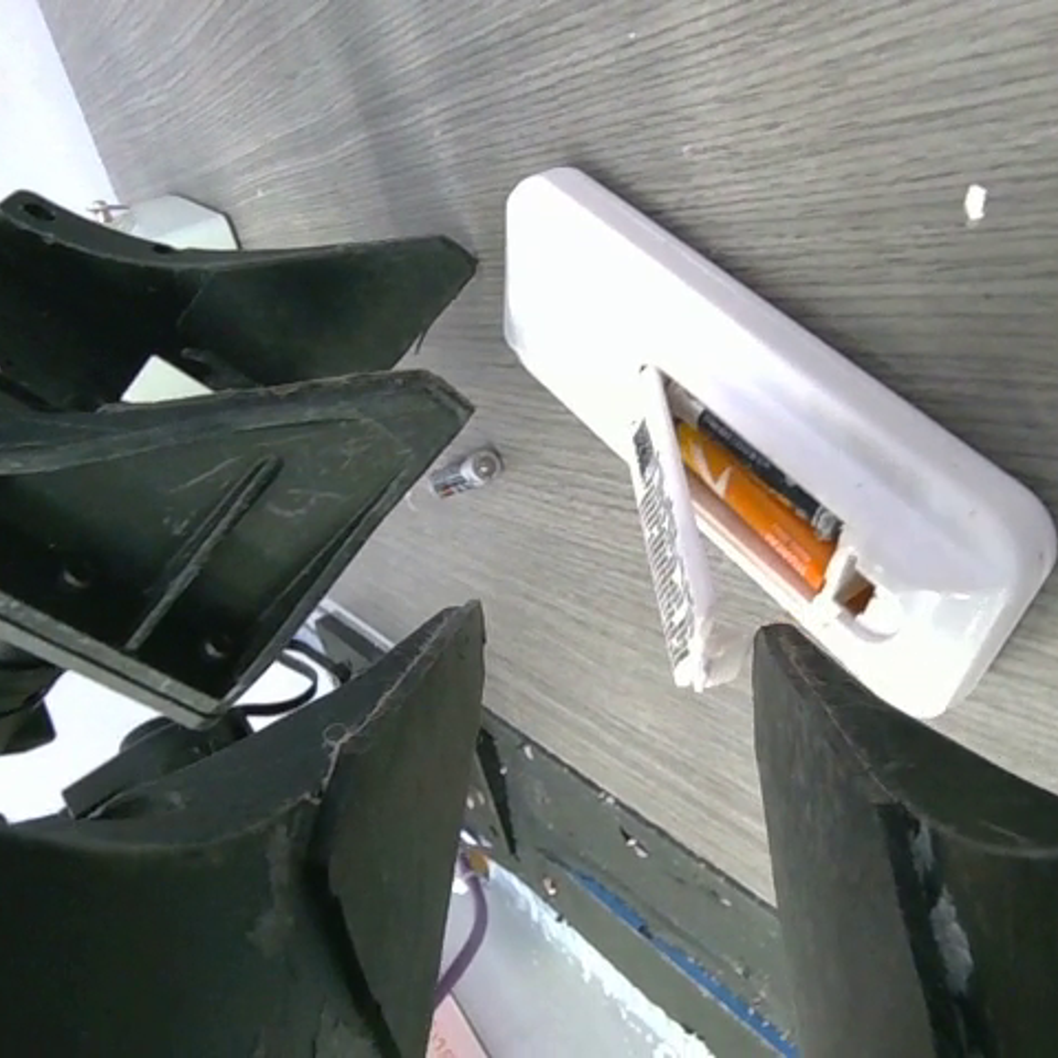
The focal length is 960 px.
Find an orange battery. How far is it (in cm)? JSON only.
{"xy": [761, 508], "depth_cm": 17.3}
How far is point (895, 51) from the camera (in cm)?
13.6
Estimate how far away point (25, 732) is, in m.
0.268
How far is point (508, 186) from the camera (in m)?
0.230
